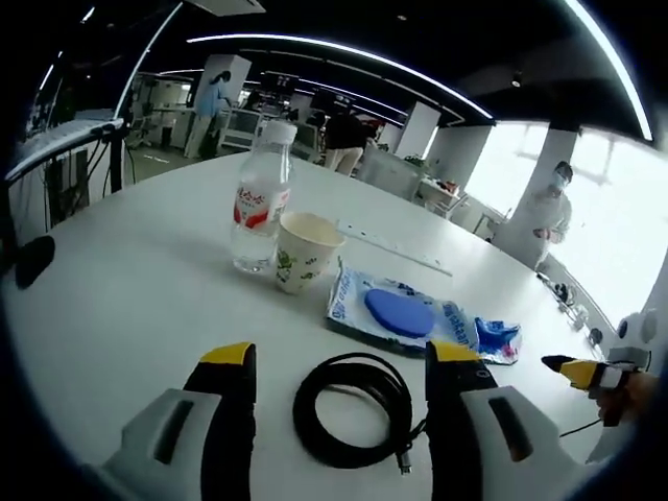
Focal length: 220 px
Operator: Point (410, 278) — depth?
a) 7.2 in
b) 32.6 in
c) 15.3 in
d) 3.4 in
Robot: c
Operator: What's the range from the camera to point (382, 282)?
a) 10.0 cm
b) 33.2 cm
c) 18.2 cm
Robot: b
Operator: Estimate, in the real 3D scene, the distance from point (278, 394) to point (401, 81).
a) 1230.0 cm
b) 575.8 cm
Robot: b
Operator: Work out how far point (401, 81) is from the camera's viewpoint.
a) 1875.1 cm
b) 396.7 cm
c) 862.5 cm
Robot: b
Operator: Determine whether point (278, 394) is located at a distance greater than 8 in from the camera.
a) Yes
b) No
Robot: b
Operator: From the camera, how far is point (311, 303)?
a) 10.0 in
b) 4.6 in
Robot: a
